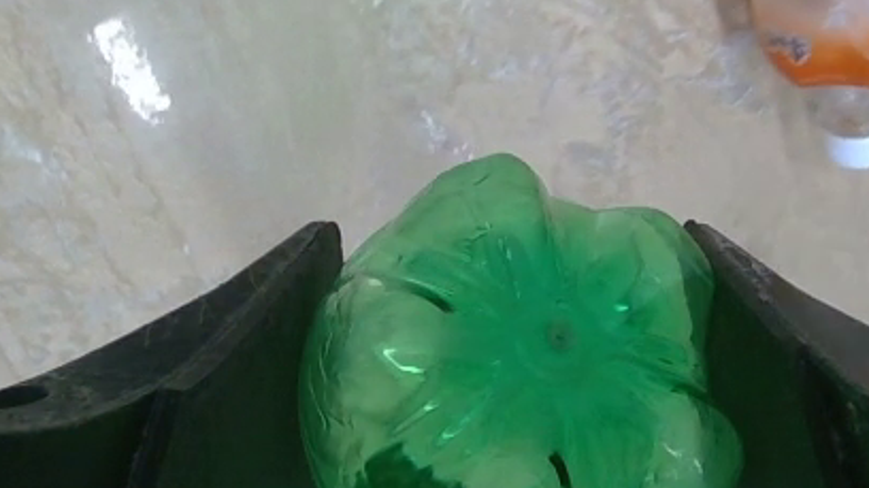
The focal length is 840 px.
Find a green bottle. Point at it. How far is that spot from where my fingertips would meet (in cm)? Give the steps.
Where the fingertips would meet: pixel (513, 241), depth ≈ 14.9 cm
Green bottle: pixel (520, 448), depth ≈ 9.8 cm
Forward = object depth - fingertip depth = 9.8 - 14.9 = -5.1 cm
Right of the fingertips ≈ 0.1 cm
Down from the fingertips ≈ 1.8 cm
Straight-line distance = √(forward² + right² + down²) = √((-5.1)² + 0.1² + 1.8²) = 5.4 cm
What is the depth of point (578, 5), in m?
0.311
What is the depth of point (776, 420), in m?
0.091
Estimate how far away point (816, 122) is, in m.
0.332
